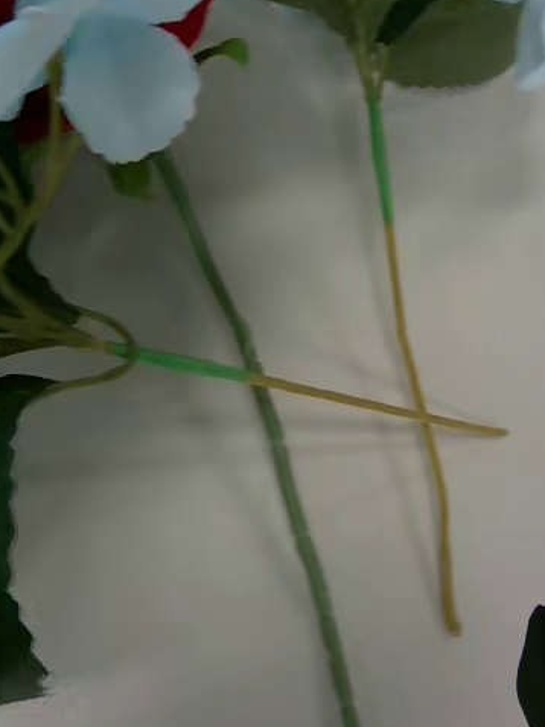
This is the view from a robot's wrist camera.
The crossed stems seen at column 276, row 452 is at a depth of 21.3 cm.
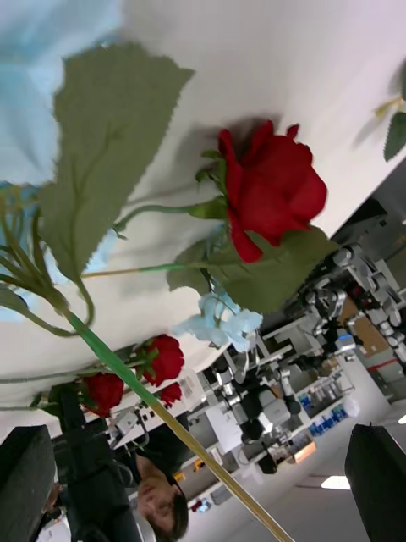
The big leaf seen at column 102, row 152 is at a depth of 14.5 cm.
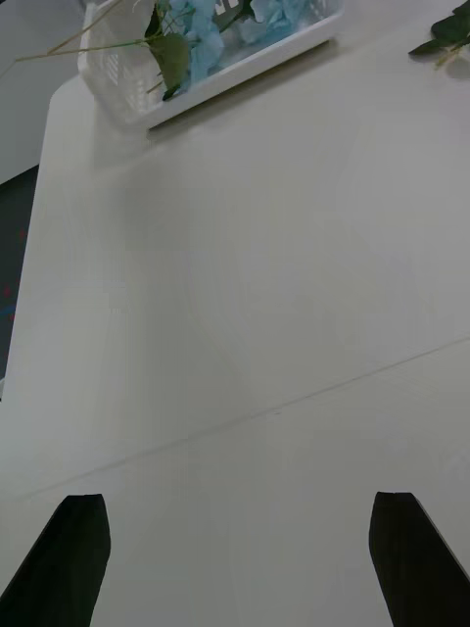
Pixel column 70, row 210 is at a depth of 56.6 cm.
